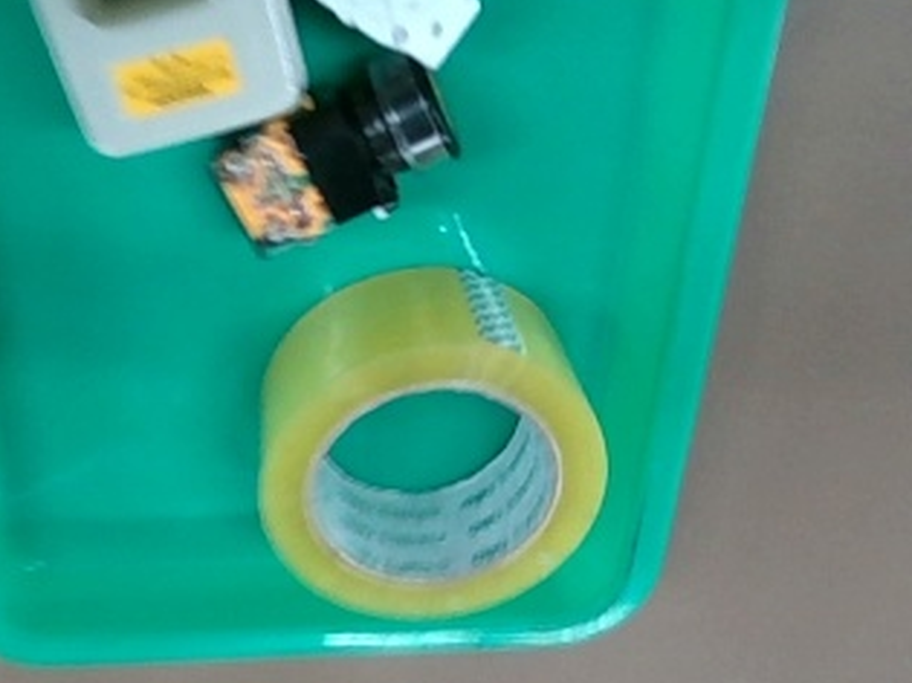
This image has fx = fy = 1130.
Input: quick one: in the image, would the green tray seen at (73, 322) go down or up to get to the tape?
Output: Down.
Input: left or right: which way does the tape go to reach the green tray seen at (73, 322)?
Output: Left.
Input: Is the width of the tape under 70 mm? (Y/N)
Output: N.
